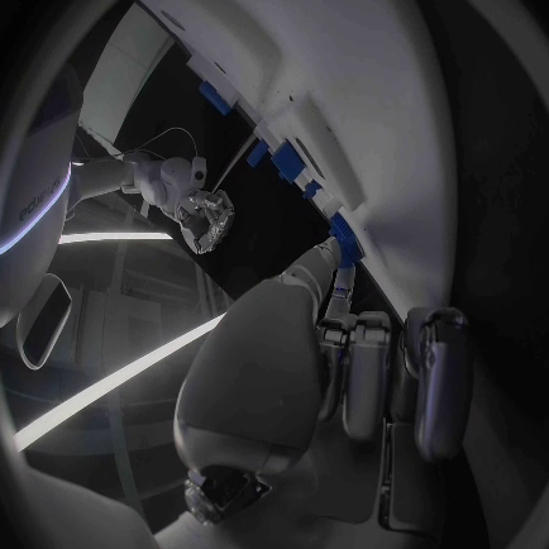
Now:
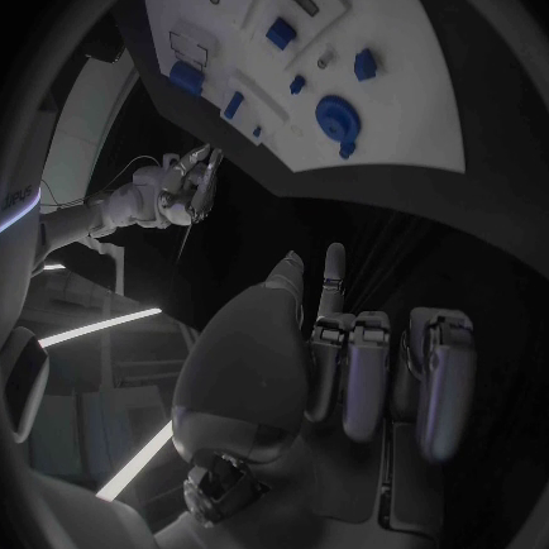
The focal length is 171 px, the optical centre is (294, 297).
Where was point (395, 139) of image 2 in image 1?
[390, 288]
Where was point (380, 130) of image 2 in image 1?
[380, 272]
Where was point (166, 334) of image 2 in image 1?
[180, 259]
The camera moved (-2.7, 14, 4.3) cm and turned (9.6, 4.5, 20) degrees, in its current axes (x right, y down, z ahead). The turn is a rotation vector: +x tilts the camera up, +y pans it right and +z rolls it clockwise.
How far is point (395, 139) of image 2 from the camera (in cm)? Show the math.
In image 1: (390, 288)
Lens distortion: too large to triangulate
Estimated depth ≈ 15.1 cm
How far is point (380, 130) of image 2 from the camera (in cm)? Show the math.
In image 1: (380, 272)
Lens distortion: too large to triangulate
Estimated depth ≈ 15.5 cm
